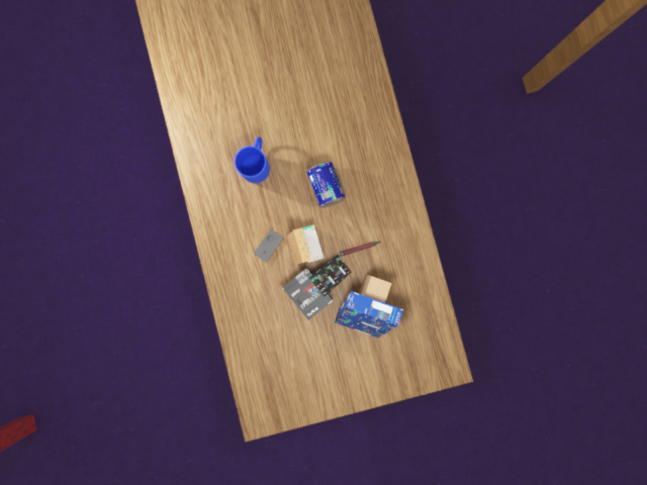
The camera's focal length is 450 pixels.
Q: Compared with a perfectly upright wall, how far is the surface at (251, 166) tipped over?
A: Around 90°.
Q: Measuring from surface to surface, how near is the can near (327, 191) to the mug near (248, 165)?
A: Around 4.1 inches.
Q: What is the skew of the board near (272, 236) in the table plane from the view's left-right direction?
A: Around 55°.
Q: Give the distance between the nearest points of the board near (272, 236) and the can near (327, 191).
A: Around 5.2 inches.
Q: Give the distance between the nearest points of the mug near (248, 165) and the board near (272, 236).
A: Around 5.2 inches.
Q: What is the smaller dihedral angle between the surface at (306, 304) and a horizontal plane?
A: Around 0°.
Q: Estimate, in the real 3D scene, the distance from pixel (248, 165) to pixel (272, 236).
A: Around 8.3 inches.
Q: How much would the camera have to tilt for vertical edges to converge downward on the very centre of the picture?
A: Around 3°.
